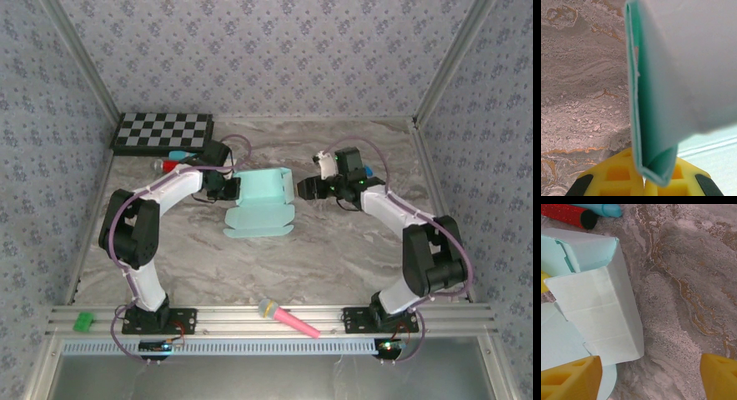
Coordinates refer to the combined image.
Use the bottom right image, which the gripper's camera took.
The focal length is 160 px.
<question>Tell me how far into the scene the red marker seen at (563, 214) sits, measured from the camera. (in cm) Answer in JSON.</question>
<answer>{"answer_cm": 36.5}</answer>
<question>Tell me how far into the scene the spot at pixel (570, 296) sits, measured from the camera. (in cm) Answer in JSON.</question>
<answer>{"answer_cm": 10.3}</answer>
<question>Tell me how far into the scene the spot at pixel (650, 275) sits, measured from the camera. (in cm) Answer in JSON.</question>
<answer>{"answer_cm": 24.9}</answer>
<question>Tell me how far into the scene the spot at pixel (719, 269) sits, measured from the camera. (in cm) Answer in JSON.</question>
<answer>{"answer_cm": 20.2}</answer>
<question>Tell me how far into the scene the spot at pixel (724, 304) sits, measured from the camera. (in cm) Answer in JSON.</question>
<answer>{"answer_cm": 18.8}</answer>
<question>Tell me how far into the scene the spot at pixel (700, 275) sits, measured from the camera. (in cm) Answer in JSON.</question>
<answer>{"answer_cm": 21.2}</answer>
